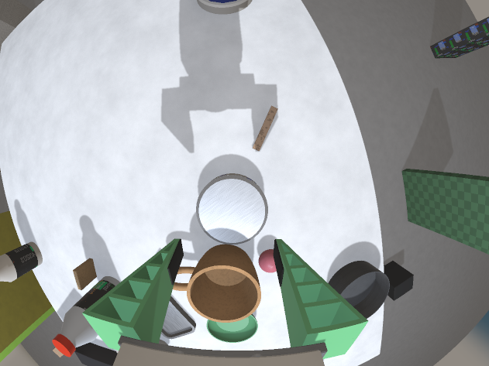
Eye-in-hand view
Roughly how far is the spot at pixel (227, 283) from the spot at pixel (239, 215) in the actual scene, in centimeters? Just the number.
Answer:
12
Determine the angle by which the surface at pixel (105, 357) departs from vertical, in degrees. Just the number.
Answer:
1
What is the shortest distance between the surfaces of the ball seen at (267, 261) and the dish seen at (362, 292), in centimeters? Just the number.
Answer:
10
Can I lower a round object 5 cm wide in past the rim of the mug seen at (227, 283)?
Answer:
Yep
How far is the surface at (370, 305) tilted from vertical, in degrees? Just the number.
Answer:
2
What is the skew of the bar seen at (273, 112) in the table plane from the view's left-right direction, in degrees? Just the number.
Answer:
66
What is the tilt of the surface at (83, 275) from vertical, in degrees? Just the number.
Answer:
0
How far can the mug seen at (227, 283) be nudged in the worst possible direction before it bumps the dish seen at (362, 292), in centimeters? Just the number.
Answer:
12
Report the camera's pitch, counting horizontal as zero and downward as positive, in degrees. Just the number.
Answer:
83
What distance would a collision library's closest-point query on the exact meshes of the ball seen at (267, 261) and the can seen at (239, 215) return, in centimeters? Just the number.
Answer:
3
